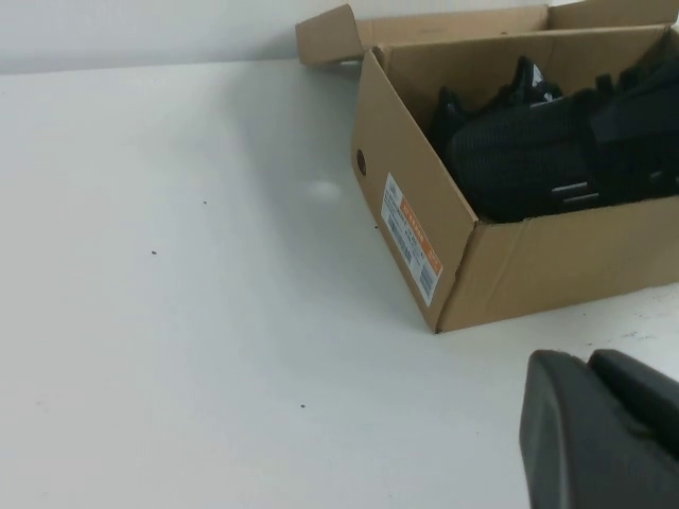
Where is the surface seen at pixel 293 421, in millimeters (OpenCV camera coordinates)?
(-29, 106, 446)

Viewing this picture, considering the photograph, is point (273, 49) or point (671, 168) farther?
point (273, 49)

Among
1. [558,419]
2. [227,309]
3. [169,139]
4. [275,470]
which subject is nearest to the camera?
[558,419]

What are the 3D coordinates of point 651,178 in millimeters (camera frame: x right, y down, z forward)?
(217, -62, 447)

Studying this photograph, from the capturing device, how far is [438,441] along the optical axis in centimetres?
44.7

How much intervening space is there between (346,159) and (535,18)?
329 mm

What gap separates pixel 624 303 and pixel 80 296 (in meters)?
0.440

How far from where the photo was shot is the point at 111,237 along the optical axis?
21.35 inches

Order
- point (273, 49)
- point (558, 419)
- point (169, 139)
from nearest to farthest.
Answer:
point (558, 419) → point (169, 139) → point (273, 49)

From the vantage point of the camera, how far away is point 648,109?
41.3 cm

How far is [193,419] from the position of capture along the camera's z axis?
44.1cm

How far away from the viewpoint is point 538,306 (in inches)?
20.59

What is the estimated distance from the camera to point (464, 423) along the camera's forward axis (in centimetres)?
45.7

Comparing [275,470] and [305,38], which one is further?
[305,38]

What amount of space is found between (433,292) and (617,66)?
33.0cm

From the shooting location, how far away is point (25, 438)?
421mm

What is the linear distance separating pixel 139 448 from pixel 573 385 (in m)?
0.380

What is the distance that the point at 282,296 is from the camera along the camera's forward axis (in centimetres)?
51.8

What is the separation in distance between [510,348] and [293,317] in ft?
0.562

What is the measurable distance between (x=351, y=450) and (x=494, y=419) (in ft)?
0.350

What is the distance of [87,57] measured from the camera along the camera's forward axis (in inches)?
27.35

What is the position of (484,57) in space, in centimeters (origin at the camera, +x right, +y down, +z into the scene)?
(13.2, -18.8, 57.7)
